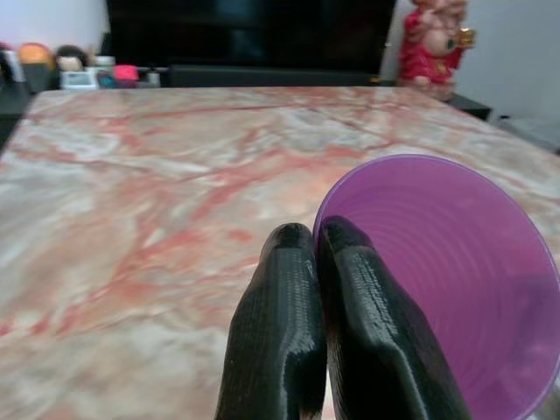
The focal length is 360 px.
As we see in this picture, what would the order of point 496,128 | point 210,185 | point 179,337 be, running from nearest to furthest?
point 179,337, point 210,185, point 496,128

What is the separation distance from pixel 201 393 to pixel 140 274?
4.79 inches

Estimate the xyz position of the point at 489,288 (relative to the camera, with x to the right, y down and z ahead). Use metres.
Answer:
(0.070, 0.026, 0.119)

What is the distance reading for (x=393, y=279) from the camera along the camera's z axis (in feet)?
0.226

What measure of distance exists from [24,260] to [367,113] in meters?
0.640

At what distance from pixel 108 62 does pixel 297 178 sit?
42.94 inches

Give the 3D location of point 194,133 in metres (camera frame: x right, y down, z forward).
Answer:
(-0.138, -0.122, 0.560)

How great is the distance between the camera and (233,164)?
0.486m

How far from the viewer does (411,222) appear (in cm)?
13.4

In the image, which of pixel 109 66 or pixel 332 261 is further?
pixel 109 66

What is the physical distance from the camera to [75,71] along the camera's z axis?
1.077m

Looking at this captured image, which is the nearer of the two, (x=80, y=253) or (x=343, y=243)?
(x=343, y=243)

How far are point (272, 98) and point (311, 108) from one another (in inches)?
3.77

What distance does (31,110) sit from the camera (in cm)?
59.1

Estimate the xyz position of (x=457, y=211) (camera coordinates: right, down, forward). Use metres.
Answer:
(0.062, 0.000, 0.125)

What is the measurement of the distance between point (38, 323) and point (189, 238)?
5.40 inches

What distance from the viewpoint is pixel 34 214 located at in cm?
35.8

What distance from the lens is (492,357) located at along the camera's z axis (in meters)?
0.107

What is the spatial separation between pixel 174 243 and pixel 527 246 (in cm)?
29.1

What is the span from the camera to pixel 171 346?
0.821ft

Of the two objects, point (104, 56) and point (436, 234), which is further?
point (104, 56)

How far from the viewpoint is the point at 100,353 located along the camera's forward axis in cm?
24.1

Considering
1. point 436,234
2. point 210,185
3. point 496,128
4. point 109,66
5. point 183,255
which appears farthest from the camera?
point 109,66
